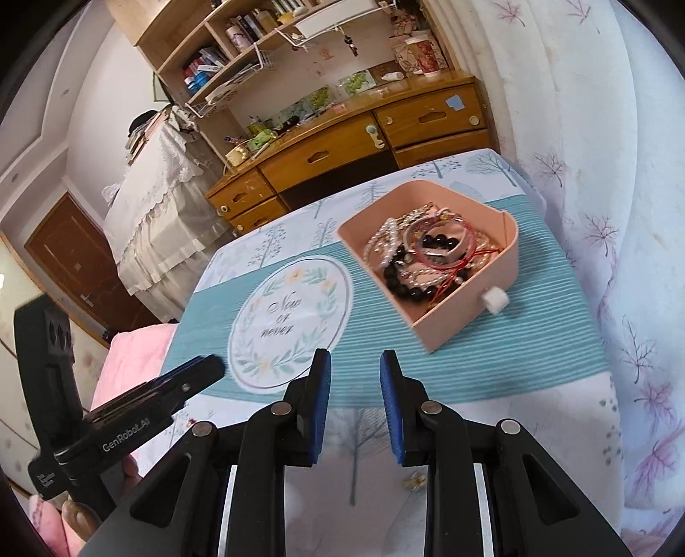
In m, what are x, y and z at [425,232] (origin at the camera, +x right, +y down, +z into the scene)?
(0.081, -0.066, 0.269)

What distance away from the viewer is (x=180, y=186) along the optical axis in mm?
1299

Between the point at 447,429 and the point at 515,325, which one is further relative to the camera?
the point at 515,325

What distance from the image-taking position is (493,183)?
0.305m

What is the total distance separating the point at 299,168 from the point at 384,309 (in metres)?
0.992

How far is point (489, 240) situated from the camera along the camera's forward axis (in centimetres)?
23.6

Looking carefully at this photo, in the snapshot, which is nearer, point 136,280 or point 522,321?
point 522,321

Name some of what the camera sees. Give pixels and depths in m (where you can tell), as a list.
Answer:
- white leaf-patterned curtain [600, 129]
- peach-pink plastic drawer tray [450, 317]: 0.197 m
- printed tablecloth [514, 356]: 0.171 m
- small gold trinket [414, 481]: 0.150 m

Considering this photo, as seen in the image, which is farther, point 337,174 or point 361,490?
point 337,174

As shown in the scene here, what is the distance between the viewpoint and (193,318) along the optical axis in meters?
0.466

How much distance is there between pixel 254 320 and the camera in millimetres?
360

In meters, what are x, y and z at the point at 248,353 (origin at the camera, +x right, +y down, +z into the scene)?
(-0.132, 0.077, 0.322)

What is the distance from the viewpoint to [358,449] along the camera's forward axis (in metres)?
0.183

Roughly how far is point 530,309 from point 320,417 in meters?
0.197

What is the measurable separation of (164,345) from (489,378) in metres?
1.152

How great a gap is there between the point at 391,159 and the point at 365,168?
0.114m

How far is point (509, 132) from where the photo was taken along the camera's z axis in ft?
1.740

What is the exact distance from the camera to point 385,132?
85.2cm
